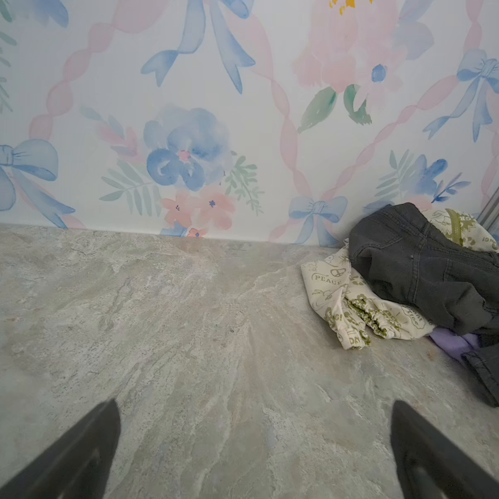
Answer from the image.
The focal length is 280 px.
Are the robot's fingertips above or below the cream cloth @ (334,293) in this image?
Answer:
In the image, the robot's fingertips are below the cream cloth @ (334,293).
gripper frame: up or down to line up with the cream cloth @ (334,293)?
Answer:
The gripper should go down.
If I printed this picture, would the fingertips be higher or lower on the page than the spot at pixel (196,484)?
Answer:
The fingertips are higher in the picture.
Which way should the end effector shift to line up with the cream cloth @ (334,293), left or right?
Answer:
Going by the photo, right.
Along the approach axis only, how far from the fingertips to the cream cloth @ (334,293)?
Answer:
Around 11.4 inches to go.
